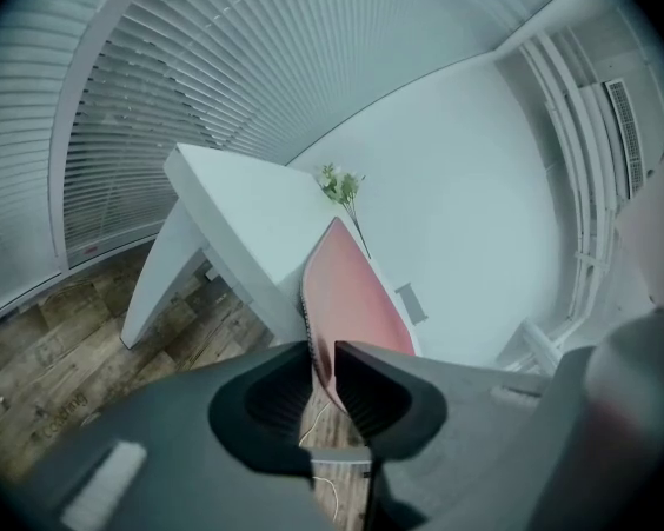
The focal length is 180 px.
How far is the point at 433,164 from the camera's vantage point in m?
0.996

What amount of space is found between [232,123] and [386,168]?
0.955 metres

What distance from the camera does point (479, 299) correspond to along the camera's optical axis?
1.391m

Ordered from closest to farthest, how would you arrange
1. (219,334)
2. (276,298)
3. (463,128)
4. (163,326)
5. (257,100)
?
(276,298)
(257,100)
(163,326)
(219,334)
(463,128)

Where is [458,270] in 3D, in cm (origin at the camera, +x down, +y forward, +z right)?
(5.2, 130.3, 104.1)

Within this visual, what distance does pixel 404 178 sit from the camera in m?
1.058

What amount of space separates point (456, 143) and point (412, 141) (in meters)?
0.326

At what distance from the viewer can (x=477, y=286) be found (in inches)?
52.96

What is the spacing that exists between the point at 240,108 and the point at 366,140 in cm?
86.1

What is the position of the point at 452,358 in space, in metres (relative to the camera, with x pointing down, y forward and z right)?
(1.072, 1.711, 1.373)

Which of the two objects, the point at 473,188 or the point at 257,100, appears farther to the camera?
the point at 473,188

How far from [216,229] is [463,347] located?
2.355 metres

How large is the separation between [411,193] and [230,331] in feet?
4.381

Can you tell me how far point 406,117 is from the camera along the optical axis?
871 mm

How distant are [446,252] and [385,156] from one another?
0.851 meters

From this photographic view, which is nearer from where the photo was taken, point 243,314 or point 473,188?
point 243,314

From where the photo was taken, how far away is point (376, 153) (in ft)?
3.279

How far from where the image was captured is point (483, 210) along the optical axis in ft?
3.539

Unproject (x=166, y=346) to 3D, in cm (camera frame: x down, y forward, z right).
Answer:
(31.0, 46.5, -59.0)

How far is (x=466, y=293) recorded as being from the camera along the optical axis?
4.538ft

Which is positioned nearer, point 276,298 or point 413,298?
point 276,298

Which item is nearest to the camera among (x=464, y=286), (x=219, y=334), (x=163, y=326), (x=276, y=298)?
(x=276, y=298)

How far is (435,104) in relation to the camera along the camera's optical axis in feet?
2.643
